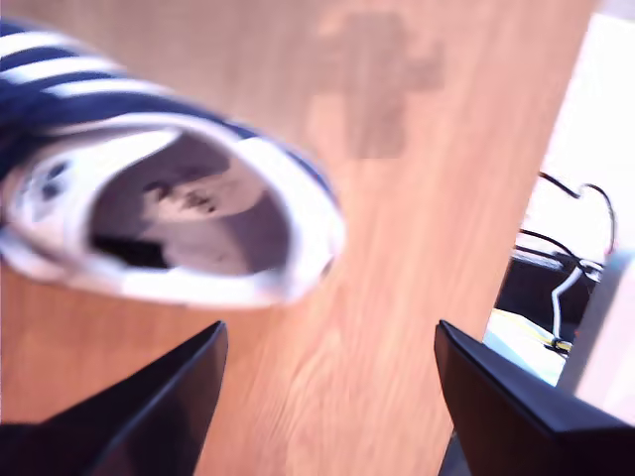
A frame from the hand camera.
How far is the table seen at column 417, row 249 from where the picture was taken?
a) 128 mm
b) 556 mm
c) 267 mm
c)
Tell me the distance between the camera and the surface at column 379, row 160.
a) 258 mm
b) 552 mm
a)
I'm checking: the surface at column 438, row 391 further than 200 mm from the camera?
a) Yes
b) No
a)
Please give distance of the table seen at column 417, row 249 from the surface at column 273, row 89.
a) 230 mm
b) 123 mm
b)
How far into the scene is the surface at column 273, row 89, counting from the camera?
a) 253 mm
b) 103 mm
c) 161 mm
a)
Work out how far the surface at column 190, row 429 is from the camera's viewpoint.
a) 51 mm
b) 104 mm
b)
